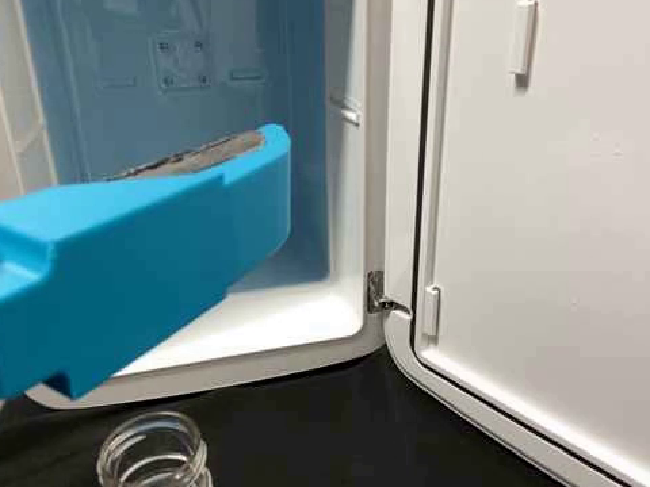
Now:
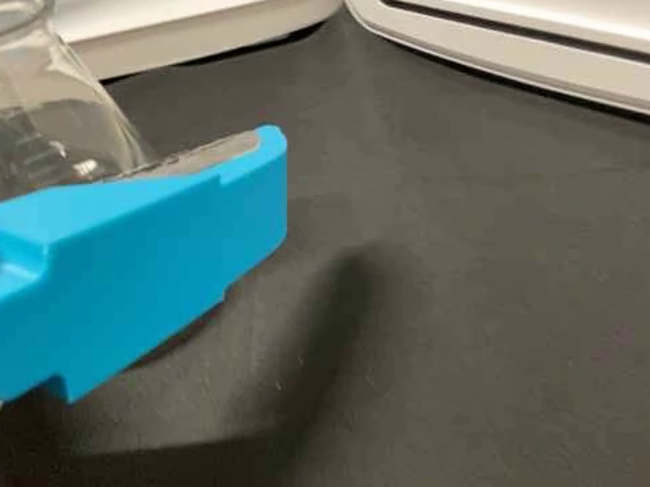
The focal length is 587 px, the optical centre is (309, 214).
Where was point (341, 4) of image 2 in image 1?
[385, 346]
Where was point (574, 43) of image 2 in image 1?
[587, 463]
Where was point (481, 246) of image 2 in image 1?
out of view
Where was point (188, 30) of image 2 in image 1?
[254, 360]
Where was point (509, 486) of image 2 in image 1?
out of view
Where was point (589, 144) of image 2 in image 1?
out of view
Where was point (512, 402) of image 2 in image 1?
out of view
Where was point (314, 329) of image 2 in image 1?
out of view
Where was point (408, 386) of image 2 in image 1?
out of view
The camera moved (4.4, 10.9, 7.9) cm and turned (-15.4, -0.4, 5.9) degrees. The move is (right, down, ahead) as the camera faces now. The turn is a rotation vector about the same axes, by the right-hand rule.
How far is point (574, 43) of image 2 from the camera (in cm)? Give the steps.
In image 1: (587, 463)
Lens distortion: small
With the camera's turn undone = (587, 463) rotated by (15.4, 0.4, -5.9) degrees = (588, 266)
Disparity in y = 266 - 43 = 223 px
Pixels from centre = 266 - 214 = 52 px
Depth = (focal length * move down - pixels from centre * move ahead) / disparity = (587 * 10.9 - 52 * 7.9) / 223 = (6398.3 - 410.8) / 223 = 5987.5 / 223 = 26.8 cm
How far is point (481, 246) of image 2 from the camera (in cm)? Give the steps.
In image 1: out of view, so can't triangulate
Estimated depth: about 22.0 cm
